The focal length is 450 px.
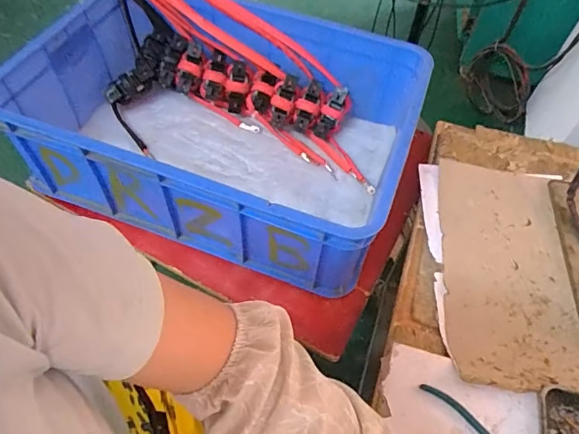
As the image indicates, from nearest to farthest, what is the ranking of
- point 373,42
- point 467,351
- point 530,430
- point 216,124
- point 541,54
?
point 530,430
point 467,351
point 373,42
point 216,124
point 541,54

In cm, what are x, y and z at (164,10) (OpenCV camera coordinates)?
(-23.8, -39.4, 85.0)

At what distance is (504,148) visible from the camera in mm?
837

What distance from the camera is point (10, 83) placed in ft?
2.194

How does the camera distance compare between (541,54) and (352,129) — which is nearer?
(352,129)

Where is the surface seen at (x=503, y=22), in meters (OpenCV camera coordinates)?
(0.896, -0.819, 1.834)

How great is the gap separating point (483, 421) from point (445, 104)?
6.849ft

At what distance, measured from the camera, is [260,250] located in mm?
695

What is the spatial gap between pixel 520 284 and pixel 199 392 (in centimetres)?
55.9

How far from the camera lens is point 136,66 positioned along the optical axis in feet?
2.810

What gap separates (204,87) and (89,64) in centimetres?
20.5

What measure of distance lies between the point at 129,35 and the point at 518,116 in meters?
1.689

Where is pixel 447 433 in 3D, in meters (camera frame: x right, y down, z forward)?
(0.190, 0.260, 0.544)

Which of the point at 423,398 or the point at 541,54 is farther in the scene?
the point at 541,54

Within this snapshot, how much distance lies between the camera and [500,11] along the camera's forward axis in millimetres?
1839

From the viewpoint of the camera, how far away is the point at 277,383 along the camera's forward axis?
12.93 inches

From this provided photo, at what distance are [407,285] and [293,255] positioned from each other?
0.181m

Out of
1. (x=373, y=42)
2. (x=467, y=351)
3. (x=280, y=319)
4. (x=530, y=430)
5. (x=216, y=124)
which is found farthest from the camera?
(x=216, y=124)

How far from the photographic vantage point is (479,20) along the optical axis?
1.950 m

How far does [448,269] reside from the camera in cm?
69.5

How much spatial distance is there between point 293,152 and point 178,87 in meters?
0.262

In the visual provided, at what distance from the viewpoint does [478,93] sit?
2228 mm

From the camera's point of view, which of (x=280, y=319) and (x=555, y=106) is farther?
(x=555, y=106)
